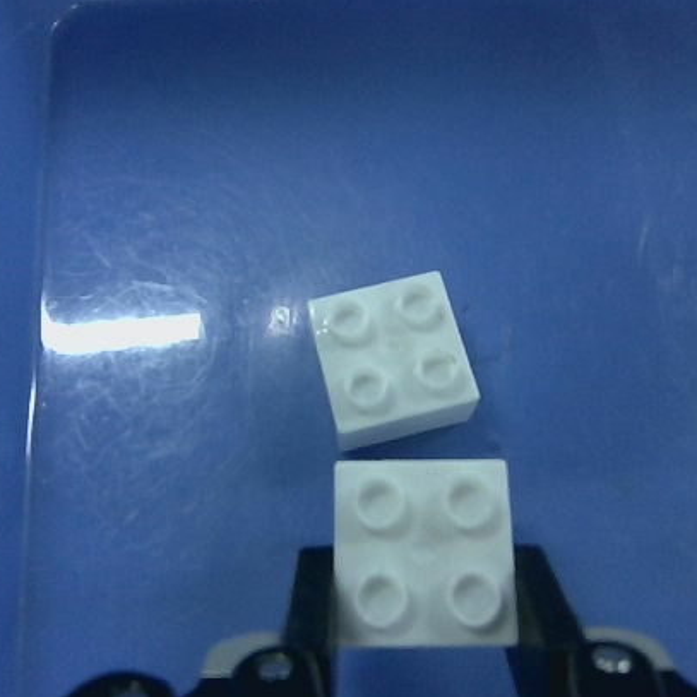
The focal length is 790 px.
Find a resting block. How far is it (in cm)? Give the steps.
Location: (396, 358)
Edge pixels: (376, 285), (413, 434)
Apparent size = √((413 - 376)² + (434 - 285)²) = 154 px
Real size ≈ 3.6 cm
Depth = focal length · real size / apparent size = 790 · 3.6 / 154 = 18.5 cm
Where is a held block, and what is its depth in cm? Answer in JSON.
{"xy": [425, 554], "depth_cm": 14.6}
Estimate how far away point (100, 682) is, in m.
0.105
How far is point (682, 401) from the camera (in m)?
0.194
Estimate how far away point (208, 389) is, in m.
0.195
